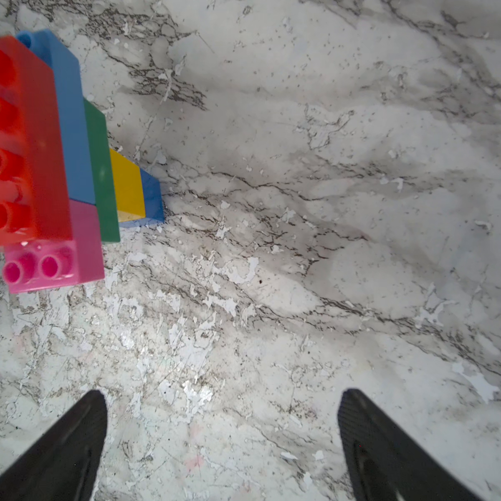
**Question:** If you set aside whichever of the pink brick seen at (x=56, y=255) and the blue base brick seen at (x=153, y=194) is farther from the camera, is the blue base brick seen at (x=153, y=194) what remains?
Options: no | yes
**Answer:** no

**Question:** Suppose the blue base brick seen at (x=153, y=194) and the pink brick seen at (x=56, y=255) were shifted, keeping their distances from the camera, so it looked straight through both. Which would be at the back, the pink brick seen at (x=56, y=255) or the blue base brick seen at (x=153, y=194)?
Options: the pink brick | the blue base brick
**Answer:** the blue base brick

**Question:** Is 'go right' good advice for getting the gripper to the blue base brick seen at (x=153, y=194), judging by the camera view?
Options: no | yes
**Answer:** no

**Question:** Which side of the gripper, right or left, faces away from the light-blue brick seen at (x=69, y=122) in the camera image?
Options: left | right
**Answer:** right

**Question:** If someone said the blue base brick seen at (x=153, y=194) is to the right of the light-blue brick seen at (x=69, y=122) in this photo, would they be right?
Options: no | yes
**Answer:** yes

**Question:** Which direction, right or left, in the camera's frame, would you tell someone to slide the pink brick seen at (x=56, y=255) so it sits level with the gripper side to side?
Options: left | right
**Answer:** right

